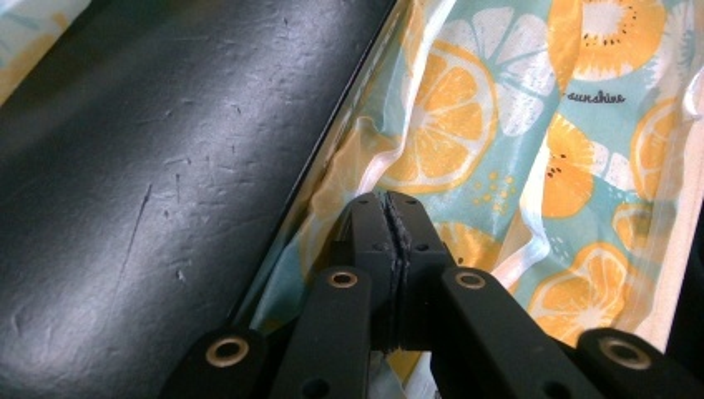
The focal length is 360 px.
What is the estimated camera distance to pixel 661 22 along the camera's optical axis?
144 mm

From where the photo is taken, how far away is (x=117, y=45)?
0.386 feet

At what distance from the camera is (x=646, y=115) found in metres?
0.13

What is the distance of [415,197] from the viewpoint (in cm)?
9.7

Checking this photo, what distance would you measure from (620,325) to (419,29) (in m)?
0.11

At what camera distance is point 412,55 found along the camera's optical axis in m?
0.10

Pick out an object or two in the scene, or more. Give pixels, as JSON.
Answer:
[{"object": "cloth", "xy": [513, 125]}]

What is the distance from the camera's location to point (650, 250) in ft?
0.40

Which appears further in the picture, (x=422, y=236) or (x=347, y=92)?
(x=347, y=92)

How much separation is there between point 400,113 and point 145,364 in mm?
98

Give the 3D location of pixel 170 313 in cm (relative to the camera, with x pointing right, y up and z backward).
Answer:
(-5.2, -3.2, -10.2)

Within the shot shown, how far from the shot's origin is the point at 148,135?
112mm

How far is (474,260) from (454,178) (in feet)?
0.09

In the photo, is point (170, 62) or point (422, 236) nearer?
point (422, 236)

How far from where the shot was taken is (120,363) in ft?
0.32

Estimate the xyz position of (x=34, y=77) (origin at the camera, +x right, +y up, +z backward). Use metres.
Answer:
(-0.100, 0.038, -0.112)

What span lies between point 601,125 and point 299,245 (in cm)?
11.9
